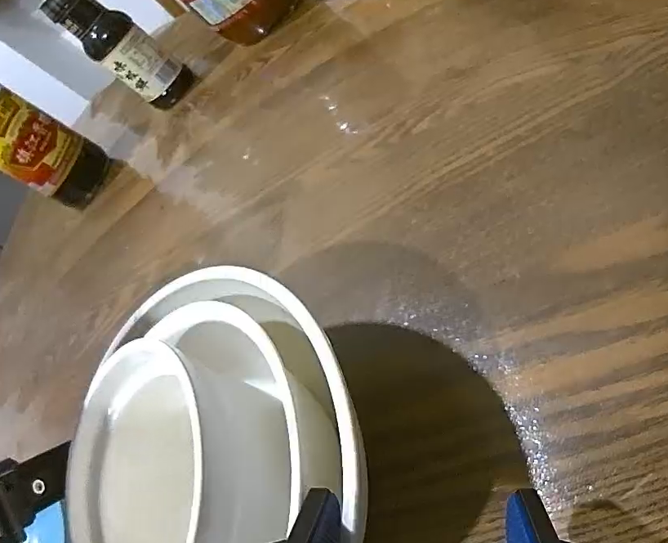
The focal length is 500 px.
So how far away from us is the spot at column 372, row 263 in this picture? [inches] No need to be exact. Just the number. 8
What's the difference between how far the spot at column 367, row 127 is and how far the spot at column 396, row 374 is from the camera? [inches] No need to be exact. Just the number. 3
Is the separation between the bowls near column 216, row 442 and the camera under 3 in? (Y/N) N
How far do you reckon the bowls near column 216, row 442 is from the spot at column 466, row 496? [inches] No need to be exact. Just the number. 3
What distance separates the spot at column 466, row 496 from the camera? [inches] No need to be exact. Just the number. 6
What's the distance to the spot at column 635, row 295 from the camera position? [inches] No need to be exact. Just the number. 5
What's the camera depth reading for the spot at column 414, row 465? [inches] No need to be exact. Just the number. 6
